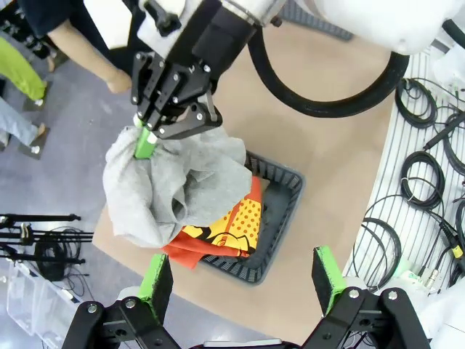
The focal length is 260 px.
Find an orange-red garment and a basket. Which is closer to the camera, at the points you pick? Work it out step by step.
Orange-red garment: at (231, 236), depth: about 43.6 cm
Basket: at (283, 193), depth: about 57.5 cm
Comparison: 43.6 < 57.5
Answer: orange-red garment
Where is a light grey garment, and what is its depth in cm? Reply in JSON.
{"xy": [194, 178], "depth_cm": 32.9}
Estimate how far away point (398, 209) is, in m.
0.666
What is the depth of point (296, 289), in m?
0.535
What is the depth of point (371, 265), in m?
0.639
